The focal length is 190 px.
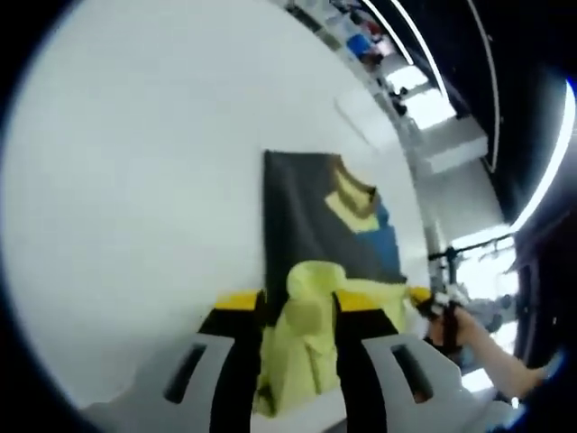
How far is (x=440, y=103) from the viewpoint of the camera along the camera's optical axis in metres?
3.134

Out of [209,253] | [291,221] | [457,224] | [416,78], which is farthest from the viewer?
[416,78]

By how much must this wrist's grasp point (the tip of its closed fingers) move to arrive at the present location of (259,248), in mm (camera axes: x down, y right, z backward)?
(-21, -26, -24)

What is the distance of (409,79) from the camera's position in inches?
139.36

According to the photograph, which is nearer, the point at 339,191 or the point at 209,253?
the point at 209,253

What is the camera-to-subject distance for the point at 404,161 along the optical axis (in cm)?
87.0

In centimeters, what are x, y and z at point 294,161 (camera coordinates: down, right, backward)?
(-5.4, -0.2, -20.1)

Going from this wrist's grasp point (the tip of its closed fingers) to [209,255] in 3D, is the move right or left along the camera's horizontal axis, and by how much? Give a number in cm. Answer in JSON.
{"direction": "left", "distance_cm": 5.5}

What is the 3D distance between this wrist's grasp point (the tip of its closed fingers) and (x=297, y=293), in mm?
10

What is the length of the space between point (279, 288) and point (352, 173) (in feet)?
0.783

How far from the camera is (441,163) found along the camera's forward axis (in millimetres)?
3205

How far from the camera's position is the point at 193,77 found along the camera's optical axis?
136 mm

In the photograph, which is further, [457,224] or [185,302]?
[457,224]

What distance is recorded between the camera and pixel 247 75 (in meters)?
0.194

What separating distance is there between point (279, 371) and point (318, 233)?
0.135 metres

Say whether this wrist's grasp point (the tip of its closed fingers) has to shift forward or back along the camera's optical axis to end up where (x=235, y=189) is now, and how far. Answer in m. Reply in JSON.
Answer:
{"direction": "forward", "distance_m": 0.023}

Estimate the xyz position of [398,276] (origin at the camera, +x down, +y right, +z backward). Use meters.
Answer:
(0.123, 0.194, -0.309)

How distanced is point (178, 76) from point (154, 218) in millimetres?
139

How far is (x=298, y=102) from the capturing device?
0.854ft

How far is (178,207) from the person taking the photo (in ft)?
0.361

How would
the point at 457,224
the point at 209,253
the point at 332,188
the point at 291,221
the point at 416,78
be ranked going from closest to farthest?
the point at 209,253, the point at 291,221, the point at 332,188, the point at 457,224, the point at 416,78

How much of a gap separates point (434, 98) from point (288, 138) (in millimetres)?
5376

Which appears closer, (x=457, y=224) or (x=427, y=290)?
(x=427, y=290)

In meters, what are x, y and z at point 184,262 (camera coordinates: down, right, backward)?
(0.032, -0.071, -0.104)

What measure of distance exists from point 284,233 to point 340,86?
0.511 meters

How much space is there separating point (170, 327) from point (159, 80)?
0.642 feet

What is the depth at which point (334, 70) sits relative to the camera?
50.1cm
